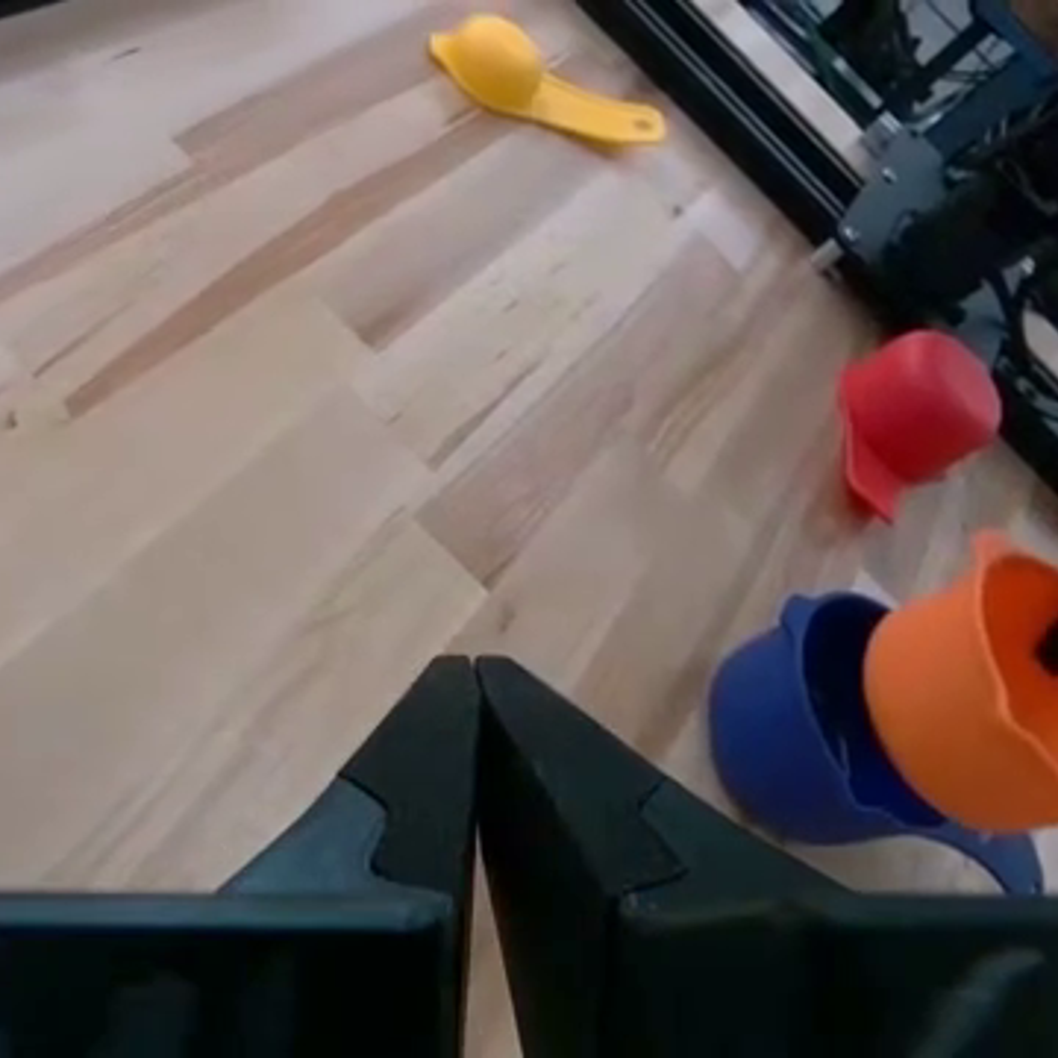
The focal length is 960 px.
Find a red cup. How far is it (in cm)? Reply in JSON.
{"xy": [921, 407], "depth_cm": 47.6}
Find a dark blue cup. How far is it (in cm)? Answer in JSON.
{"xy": [815, 783], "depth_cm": 31.4}
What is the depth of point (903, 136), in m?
0.652
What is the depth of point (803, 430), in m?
0.482
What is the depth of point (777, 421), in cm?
47.3
